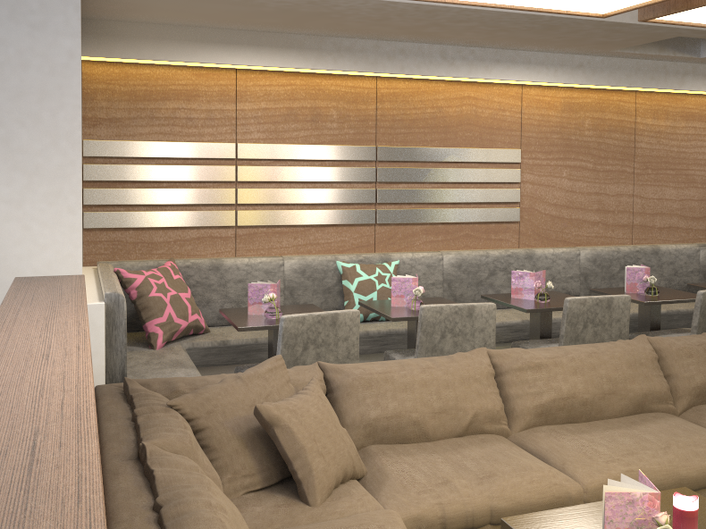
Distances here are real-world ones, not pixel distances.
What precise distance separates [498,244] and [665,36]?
1.74m

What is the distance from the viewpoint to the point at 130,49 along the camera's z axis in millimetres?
4308

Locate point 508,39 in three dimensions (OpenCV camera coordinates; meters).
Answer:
(0.94, -1.36, 4.67)

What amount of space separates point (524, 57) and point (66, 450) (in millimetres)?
4580

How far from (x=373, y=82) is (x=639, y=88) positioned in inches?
81.2

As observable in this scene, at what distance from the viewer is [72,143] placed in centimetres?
325

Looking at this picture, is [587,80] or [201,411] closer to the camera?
[201,411]

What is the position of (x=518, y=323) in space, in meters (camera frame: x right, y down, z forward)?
(1.02, 0.36, 4.89)

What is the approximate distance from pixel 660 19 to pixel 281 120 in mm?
2695

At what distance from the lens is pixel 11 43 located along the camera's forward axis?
313cm

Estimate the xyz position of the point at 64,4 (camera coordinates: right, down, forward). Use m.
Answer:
(-1.17, -1.05, 3.17)

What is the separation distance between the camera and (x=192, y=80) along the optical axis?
4621 millimetres

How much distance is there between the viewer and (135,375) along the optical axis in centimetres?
359

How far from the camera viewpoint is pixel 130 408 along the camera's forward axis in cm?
257

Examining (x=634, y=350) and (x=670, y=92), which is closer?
(x=634, y=350)

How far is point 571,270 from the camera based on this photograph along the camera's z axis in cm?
543

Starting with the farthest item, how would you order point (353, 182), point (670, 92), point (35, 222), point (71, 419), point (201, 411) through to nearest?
point (670, 92)
point (353, 182)
point (35, 222)
point (201, 411)
point (71, 419)

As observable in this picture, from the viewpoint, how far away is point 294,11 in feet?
12.8

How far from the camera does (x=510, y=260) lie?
5.27m

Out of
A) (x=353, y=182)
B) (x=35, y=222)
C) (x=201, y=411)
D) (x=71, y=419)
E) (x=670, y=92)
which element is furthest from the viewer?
(x=670, y=92)

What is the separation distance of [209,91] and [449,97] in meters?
1.58

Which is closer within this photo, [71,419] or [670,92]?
[71,419]

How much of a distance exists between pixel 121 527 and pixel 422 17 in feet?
9.97
